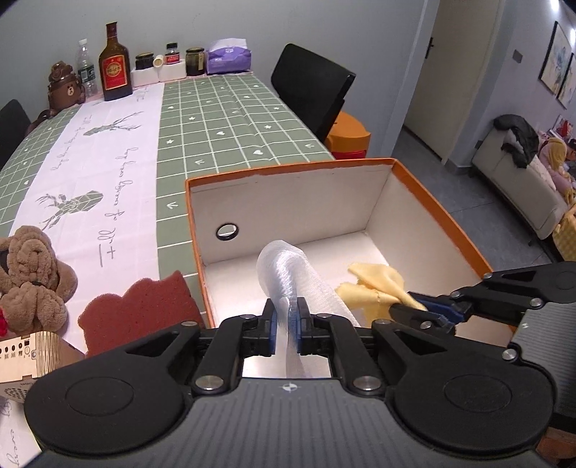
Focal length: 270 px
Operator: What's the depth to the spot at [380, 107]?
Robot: Around 119.7 cm
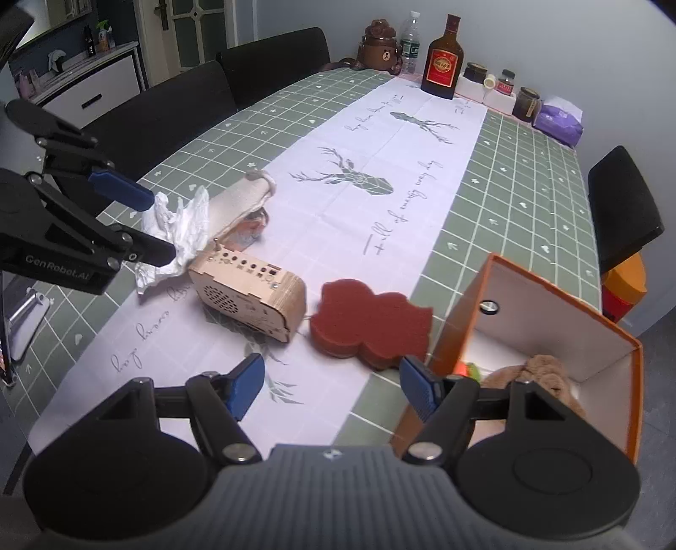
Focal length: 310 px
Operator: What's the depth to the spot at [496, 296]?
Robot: Around 28.6 cm
